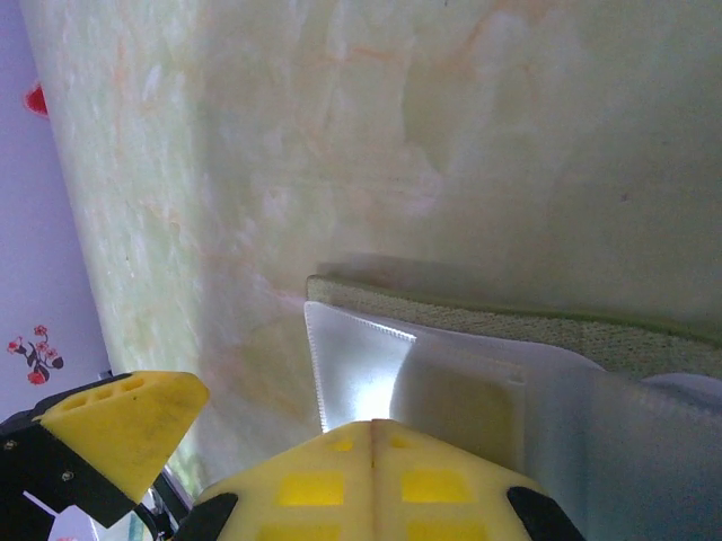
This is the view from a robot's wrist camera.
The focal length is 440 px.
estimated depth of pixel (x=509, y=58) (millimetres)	69
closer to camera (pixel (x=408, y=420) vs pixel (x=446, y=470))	pixel (x=446, y=470)
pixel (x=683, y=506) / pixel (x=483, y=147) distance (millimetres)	61
